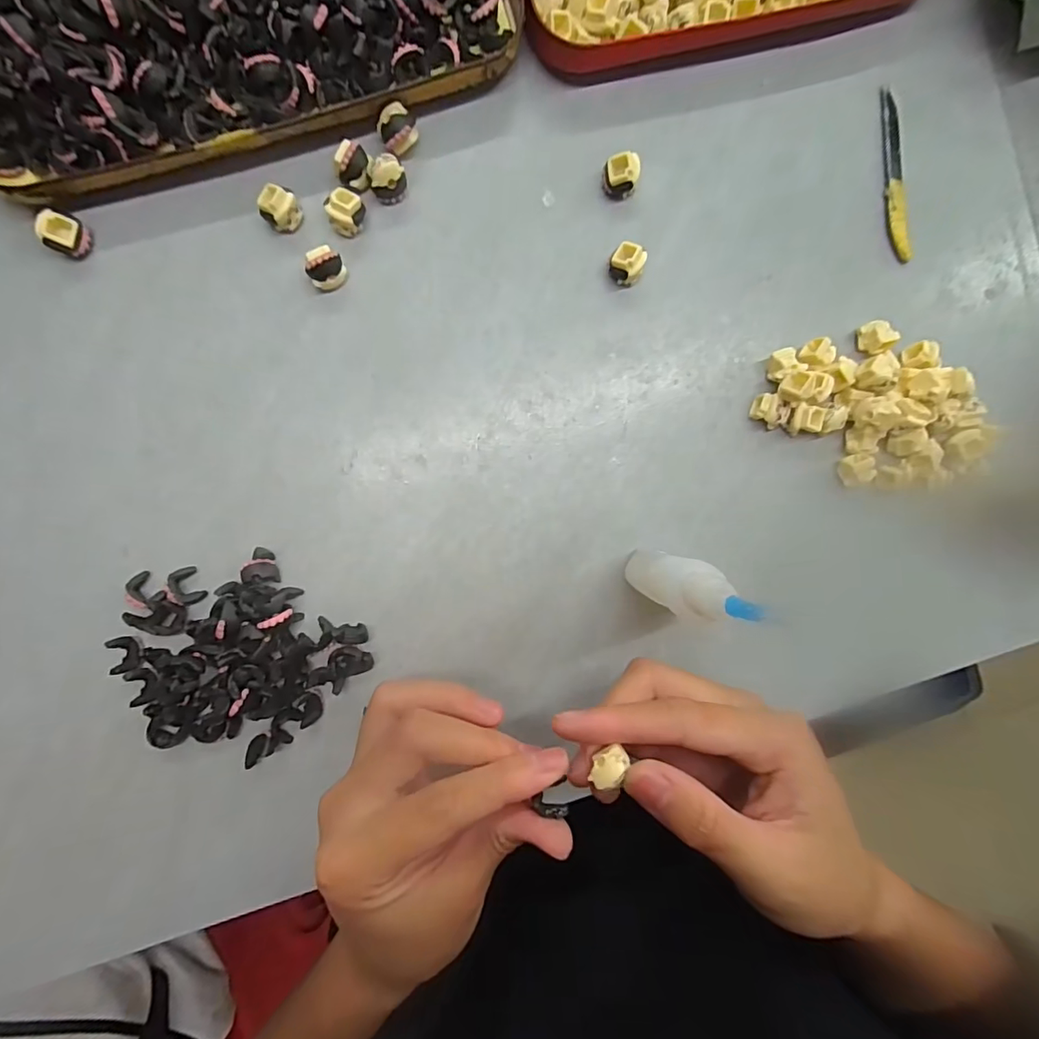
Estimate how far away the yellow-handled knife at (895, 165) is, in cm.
24.3
